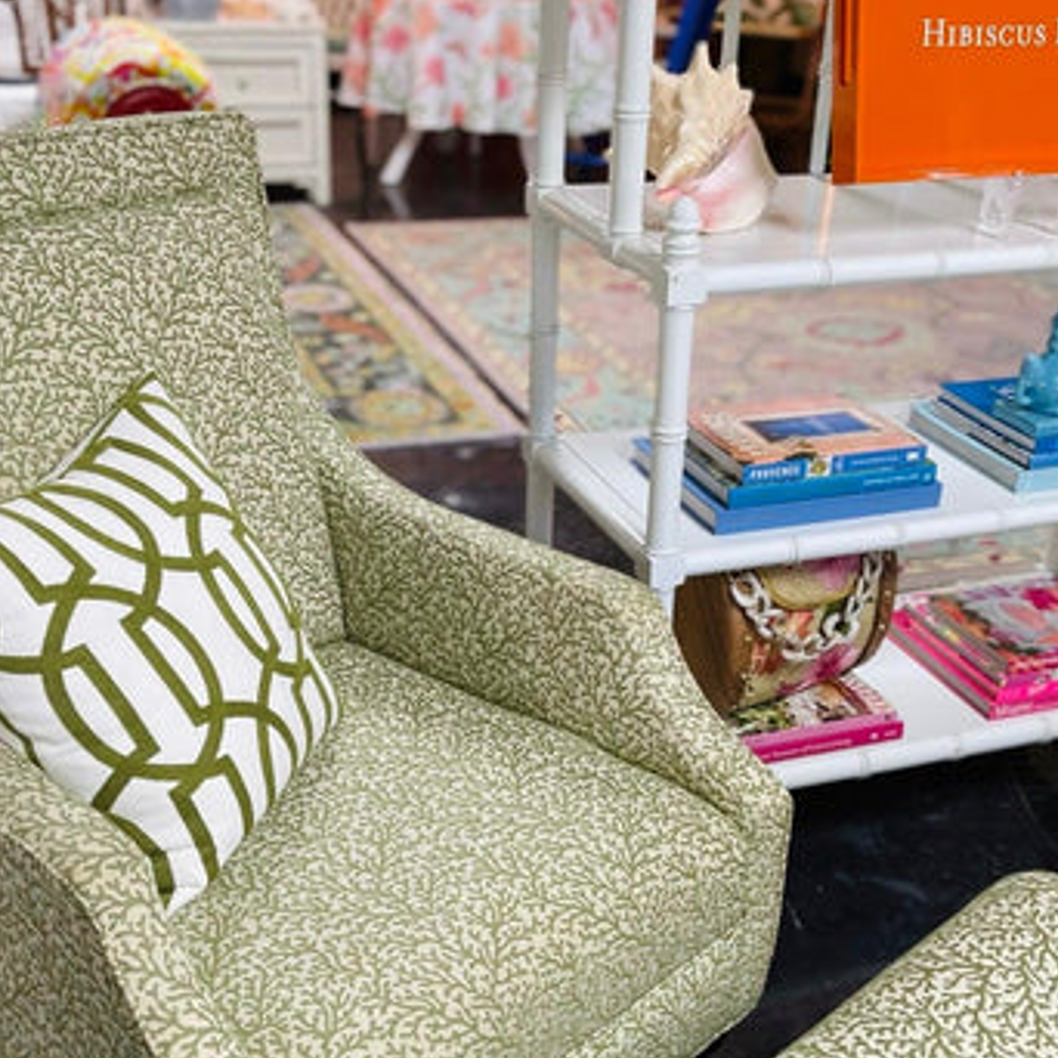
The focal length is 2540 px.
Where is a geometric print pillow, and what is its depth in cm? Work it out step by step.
Pixel: (125, 641)
Edge pixels: (7, 505), (267, 808)
Size in the image = √((267 − 7)² + (808 − 505)²) = 399 px
Real size ≈ 37.7 cm
Depth = focal length × real size / size in the image = 2540 × 37.7 / 399 = 240.0 cm
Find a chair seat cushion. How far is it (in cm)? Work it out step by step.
Pixel: (459, 929)
Edge pixels: (261, 1053), (688, 793)
Size in the image = √((688 − 261)² + (1053 − 793)²) = 500 px
Real size ≈ 48.1 cm
Depth = focal length × real size / size in the image = 2540 × 48.1 / 500 = 244.3 cm
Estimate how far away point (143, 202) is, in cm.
269.1
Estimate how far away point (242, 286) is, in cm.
274.0
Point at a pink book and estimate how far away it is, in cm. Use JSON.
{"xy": [1028, 688], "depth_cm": 328.0}
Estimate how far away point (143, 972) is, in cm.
218.0
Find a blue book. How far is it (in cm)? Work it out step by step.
Pixel: (790, 484)
Edge pixels: (632, 459), (932, 481)
Size in the image = √((932 − 632)² + (481 − 459)²) = 301 px
Real size ≈ 35.7 cm
Depth = focal length × real size / size in the image = 2540 × 35.7 / 301 = 301.3 cm
